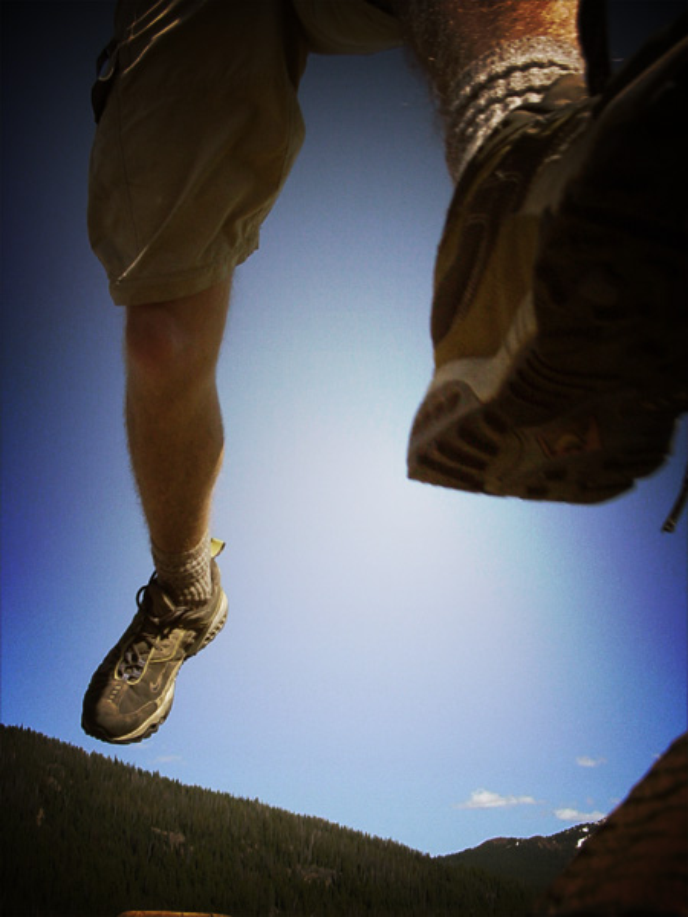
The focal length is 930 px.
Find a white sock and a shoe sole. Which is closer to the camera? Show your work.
White sock: pixel (502, 90), depth ~ 58.1 cm
Shoe sole: pixel (170, 688), depth ~ 112.8 cm
Comparison: 58.1 < 112.8
Closer: white sock
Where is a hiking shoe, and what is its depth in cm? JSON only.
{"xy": [149, 664], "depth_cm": 111.2}
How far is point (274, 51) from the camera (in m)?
0.88
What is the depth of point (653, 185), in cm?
47.5
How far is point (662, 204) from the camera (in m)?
0.48
